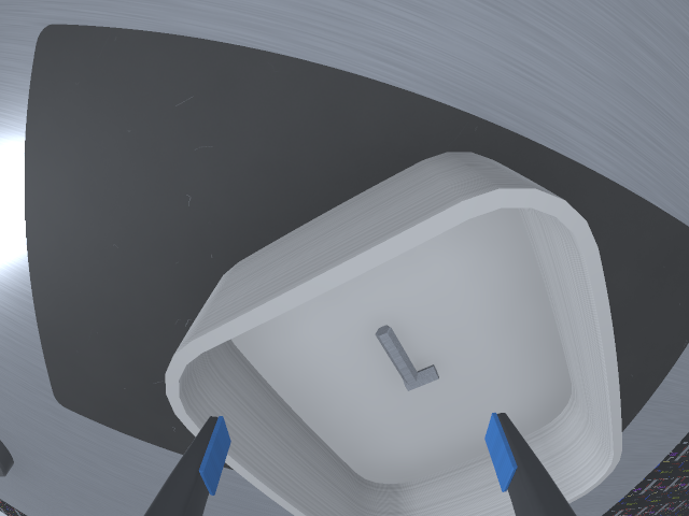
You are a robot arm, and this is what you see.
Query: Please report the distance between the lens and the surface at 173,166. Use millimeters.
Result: 145 mm
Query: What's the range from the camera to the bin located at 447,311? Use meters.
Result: 0.167 m
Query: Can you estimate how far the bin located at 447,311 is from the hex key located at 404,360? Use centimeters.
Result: 3.0 cm
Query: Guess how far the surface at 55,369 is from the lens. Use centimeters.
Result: 19.8 cm
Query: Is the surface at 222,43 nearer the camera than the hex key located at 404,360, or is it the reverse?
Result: The surface at 222,43
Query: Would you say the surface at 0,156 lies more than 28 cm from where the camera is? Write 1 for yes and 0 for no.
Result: 0
